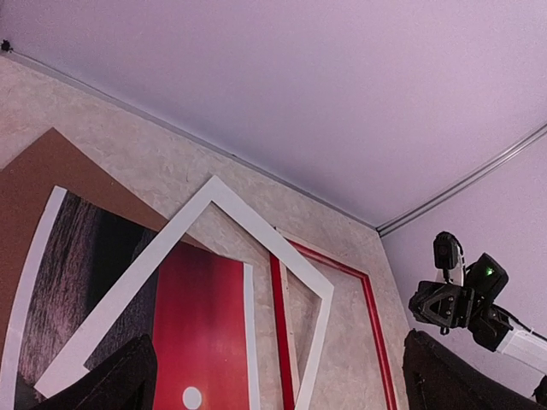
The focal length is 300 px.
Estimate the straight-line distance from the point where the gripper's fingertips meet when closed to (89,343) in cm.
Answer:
24.0

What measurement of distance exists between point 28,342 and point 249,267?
1.046ft

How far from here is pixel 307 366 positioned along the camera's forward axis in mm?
423

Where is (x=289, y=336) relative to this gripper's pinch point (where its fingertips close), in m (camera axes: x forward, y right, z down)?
(0.318, 0.021, 0.141)

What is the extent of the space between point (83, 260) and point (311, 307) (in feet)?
1.260

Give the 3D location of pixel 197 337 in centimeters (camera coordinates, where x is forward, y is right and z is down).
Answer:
(32.3, -9.0, 15.5)

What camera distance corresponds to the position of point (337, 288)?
0.612 m

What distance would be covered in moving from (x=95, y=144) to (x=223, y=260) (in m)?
0.243

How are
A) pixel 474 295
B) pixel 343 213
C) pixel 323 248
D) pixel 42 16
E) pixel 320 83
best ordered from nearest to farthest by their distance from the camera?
pixel 42 16 < pixel 474 295 < pixel 320 83 < pixel 323 248 < pixel 343 213

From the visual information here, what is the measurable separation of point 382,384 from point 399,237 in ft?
1.879

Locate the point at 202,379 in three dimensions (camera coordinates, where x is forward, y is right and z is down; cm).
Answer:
(29.7, -8.1, 19.7)

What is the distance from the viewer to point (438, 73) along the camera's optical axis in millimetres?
504

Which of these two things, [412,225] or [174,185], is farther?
[412,225]

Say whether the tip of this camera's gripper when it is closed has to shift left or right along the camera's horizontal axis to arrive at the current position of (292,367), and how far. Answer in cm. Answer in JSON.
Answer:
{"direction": "right", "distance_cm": 2.5}

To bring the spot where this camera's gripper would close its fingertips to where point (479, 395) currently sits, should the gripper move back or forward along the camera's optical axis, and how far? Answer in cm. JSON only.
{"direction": "back", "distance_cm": 4.4}

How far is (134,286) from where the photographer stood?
0.302 m

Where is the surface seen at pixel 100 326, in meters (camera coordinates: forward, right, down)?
(0.249, -0.173, 0.120)

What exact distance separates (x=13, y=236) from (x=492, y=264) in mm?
633

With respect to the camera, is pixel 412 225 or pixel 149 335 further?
pixel 412 225

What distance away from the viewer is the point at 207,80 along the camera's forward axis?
1.488 feet

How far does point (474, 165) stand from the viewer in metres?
0.802

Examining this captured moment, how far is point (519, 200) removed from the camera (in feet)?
2.348

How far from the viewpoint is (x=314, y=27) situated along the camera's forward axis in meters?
0.405

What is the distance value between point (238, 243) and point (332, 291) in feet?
0.802

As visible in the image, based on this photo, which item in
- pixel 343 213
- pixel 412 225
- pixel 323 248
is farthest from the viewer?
pixel 412 225

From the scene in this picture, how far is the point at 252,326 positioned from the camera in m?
0.391

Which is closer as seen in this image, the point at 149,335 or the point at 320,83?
the point at 149,335
